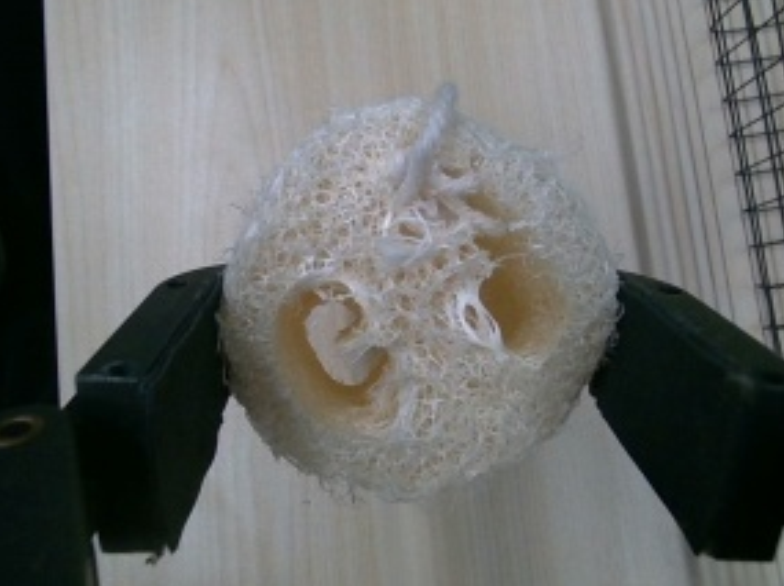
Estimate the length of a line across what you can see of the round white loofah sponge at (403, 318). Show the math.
True size ~ 5.5 cm
Edge pixels: (301, 470), (518, 148)
Size in the image = sqrt((518 - 301)**2 + (470 - 148)**2) = 388 px
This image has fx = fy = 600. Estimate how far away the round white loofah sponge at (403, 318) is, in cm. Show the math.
Distance = focal length * true size / size in the image = 600 * 5.5 / 388 = 8.5 cm
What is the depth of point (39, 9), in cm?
31.9
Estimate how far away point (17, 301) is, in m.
0.329
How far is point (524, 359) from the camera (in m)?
0.083
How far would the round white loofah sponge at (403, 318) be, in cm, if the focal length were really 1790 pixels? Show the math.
Distance = focal length * true size / size in the image = 1790 * 5.5 / 388 = 25.4 cm
